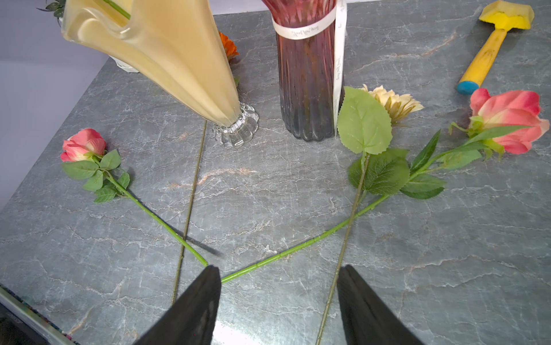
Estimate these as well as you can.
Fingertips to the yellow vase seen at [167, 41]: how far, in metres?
0.202
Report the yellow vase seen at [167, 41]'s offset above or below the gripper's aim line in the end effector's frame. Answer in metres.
0.105 up
